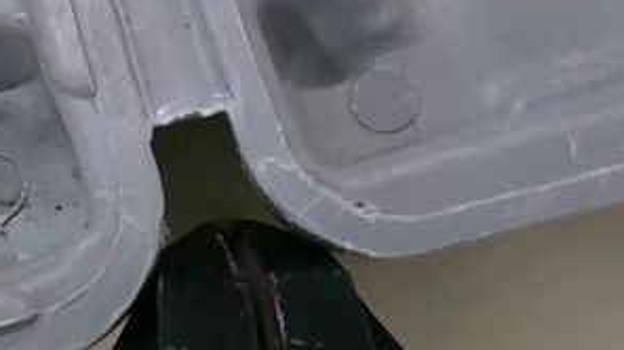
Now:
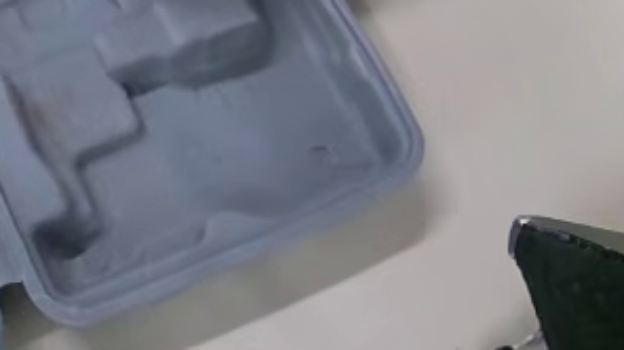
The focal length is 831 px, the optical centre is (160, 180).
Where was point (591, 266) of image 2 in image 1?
on the gripper
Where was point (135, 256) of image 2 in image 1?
[490, 104]
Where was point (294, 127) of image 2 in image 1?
out of view
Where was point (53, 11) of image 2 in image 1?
out of view
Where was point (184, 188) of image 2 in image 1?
out of view
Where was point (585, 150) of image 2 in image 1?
out of view
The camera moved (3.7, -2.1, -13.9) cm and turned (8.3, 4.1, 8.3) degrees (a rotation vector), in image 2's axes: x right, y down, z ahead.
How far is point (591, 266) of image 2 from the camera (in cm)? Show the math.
Same point in image 1: it moves with the camera, so can't triangulate
Depth by eye ≈ 8.6 cm
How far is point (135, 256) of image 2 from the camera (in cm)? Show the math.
Same point in image 1: (490, 104)
Lens distortion: small
Without the rotation = (490, 104) rotated by (-8.3, -4.1, -8.3) degrees = (416, 183)
Parallax in x = 416 - 135 = 281 px
Pixels from centre = 416 - 160 = 256 px
Depth = (focal length × move right - pixels from centre × move ahead) / parallax = (831 × 3.7 - 256 × (-13.9)) / 281 = (3074.7 - (-3558.4)) / 281 = 6633.1 / 281 = 23.6 cm
